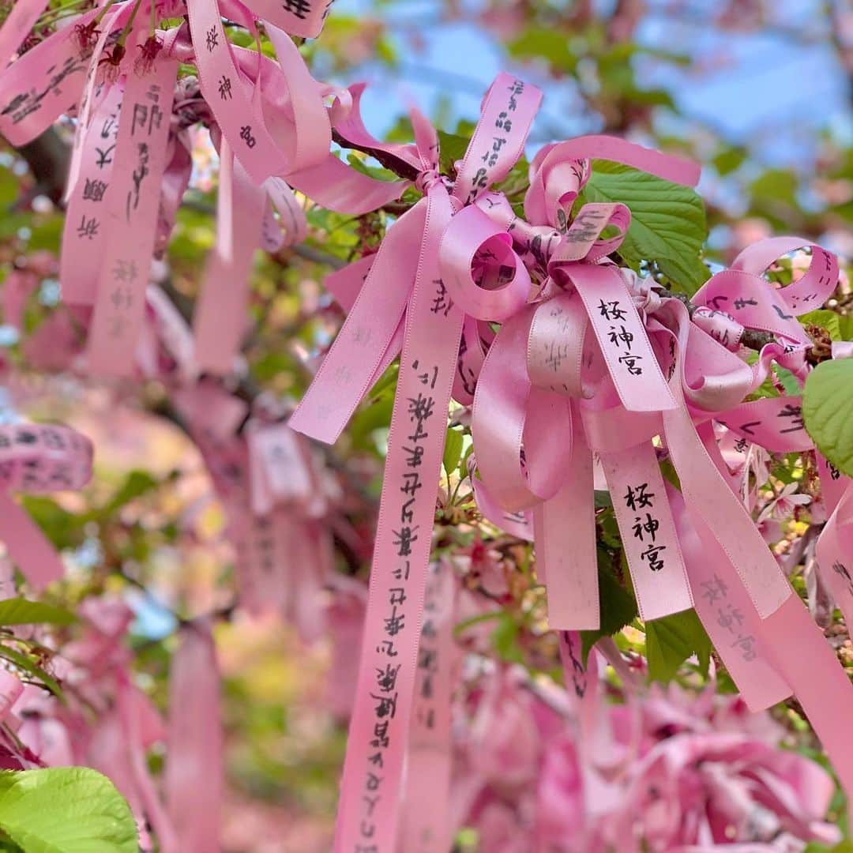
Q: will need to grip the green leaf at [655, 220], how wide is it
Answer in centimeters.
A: Roughly 4.0 cm.
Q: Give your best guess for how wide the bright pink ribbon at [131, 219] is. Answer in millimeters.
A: 21 mm or so.
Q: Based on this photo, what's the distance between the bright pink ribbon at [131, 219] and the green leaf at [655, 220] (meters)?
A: Close to 0.215 m.
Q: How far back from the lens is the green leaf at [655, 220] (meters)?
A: The depth is 0.651 m.
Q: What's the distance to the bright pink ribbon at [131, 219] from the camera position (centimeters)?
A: Roughly 64.2 cm from the viewpoint.
